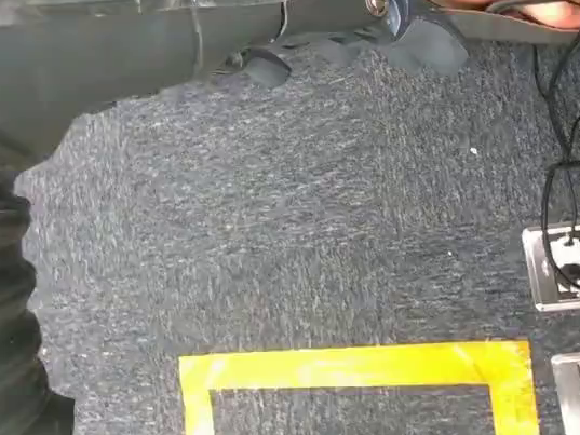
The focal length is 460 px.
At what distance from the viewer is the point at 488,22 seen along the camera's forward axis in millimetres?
499

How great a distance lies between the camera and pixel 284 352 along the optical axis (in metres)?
0.754

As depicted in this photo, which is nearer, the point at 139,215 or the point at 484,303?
the point at 484,303

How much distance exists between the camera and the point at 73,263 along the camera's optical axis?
97.0 centimetres

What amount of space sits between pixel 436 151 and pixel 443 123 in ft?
0.138

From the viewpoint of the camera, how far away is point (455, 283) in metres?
0.633

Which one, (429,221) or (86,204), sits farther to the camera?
(86,204)

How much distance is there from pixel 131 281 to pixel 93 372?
200 millimetres

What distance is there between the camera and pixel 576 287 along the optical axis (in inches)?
21.79

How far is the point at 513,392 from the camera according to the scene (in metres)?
0.595

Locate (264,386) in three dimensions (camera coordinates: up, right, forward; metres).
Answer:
(-0.276, -0.040, 0.770)

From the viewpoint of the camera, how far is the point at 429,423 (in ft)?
2.121

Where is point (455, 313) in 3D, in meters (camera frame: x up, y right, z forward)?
(-0.136, 0.233, 0.632)

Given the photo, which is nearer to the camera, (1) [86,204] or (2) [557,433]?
(2) [557,433]

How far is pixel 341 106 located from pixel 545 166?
0.314 metres

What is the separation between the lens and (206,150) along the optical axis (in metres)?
0.829

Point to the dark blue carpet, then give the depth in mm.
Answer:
(320,206), 729 mm

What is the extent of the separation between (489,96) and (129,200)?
66.0 centimetres
